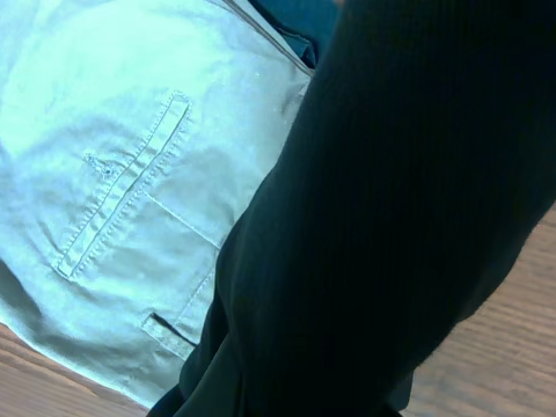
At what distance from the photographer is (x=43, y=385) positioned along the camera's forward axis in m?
0.278

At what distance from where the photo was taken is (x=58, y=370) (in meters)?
0.279

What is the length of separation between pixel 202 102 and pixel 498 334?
243 millimetres

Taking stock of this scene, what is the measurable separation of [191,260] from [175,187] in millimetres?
47

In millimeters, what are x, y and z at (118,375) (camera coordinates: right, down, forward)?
(-93, 98, 222)

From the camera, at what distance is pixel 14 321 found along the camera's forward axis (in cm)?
22.8

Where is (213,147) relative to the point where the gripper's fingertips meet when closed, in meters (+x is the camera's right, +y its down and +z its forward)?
(-0.041, -0.071, 0.138)

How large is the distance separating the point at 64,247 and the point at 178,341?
0.316 feet

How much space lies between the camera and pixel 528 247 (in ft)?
0.815

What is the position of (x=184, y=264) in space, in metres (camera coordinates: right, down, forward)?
(-0.057, 0.034, 0.231)

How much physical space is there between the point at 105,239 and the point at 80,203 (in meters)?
0.031

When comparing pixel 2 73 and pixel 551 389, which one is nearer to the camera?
pixel 551 389

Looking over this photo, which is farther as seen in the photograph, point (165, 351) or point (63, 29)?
point (63, 29)

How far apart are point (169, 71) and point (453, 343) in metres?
0.256

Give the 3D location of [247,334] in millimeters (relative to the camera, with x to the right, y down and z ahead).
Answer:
(-6, 23, 70)

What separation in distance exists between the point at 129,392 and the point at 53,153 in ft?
0.526

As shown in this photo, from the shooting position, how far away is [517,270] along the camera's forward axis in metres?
0.247

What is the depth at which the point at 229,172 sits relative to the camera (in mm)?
230

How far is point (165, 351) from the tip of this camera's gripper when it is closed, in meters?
0.154

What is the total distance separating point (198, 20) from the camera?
0.232 metres

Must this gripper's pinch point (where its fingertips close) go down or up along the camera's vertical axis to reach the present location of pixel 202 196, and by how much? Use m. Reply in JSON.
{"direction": "up", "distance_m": 0.041}

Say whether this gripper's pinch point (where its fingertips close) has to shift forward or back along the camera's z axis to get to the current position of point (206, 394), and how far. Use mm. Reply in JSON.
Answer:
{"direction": "back", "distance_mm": 35}

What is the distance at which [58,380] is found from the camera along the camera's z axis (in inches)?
10.93

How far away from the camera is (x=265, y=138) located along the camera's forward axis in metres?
0.226
